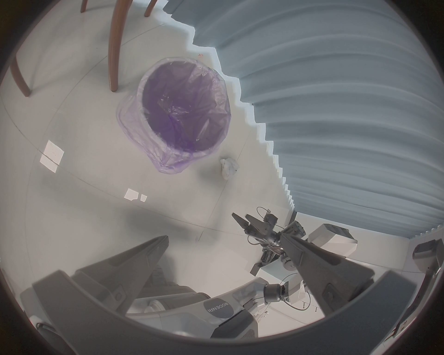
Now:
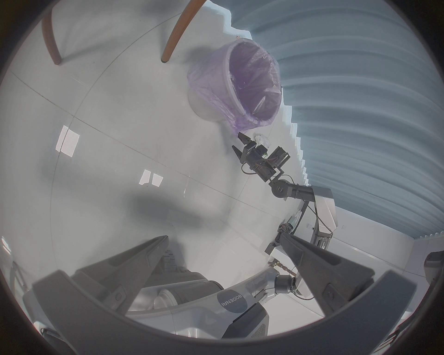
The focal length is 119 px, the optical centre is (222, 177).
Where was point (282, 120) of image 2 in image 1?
[256, 139]
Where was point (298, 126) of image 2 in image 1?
[274, 143]
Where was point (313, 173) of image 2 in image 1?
[294, 189]
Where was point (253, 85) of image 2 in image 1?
[198, 107]
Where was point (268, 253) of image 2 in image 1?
[254, 274]
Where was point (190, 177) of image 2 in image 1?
[144, 207]
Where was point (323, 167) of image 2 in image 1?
[305, 183]
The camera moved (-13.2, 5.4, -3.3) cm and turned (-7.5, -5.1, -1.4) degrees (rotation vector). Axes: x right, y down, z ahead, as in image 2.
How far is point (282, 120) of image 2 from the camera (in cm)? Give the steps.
Match in image 1: (256, 139)
Lens distortion: too large to triangulate
Depth: about 77.9 cm
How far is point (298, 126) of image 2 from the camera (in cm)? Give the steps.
Match in image 1: (274, 143)
Lens distortion: too large to triangulate
Depth: about 88.5 cm
